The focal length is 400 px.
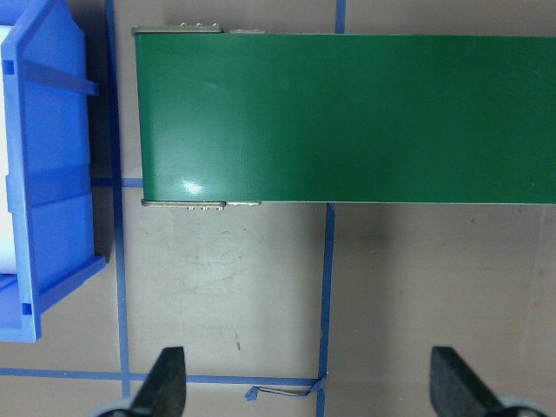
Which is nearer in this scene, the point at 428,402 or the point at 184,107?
the point at 184,107

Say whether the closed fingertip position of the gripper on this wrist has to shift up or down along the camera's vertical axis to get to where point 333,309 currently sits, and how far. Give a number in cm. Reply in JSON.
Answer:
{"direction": "down", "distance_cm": 6.1}

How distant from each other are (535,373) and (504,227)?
0.19 metres

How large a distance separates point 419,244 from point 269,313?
0.623 ft

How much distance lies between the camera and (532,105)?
366 mm

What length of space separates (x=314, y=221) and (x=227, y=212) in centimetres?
10.0

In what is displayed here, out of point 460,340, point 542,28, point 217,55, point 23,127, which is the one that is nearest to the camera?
point 23,127

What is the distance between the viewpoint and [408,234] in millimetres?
456

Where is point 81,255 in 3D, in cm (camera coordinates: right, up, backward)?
(-21.2, -5.1, -42.5)

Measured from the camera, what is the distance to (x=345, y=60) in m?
0.36

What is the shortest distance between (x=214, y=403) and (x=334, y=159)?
0.34 meters

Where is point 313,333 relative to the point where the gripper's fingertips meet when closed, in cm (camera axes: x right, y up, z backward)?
(2.5, -9.0, -31.6)

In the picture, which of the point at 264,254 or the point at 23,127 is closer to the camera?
the point at 23,127

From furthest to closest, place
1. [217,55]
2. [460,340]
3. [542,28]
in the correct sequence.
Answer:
[460,340]
[542,28]
[217,55]

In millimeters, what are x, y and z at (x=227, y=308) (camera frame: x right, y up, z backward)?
(-64, -119, -472)

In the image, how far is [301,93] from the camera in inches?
14.44

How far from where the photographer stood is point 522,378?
1.587ft

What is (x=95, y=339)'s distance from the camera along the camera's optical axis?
48.0 cm

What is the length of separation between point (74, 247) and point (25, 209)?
3.94 inches

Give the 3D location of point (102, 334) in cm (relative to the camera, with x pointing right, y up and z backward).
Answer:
(-21.4, -15.1, -47.9)

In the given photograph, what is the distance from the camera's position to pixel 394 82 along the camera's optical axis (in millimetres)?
364

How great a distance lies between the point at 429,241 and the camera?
45.7 cm

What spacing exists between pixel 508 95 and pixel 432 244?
6.87 inches

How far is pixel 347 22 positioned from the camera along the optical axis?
0.42m

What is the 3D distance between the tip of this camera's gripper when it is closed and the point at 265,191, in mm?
234

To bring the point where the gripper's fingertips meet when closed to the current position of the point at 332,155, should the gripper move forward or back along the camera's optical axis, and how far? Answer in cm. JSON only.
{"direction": "forward", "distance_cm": 21.5}

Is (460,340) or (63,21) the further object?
(460,340)
